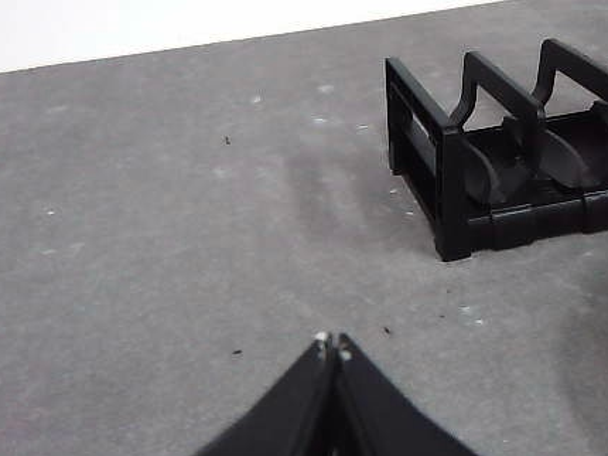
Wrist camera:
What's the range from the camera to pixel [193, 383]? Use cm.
29
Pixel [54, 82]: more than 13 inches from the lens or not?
Yes
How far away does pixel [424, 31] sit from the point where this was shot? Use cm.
70
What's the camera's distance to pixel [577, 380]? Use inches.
11
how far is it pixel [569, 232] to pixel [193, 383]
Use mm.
220
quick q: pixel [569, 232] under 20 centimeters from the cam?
No
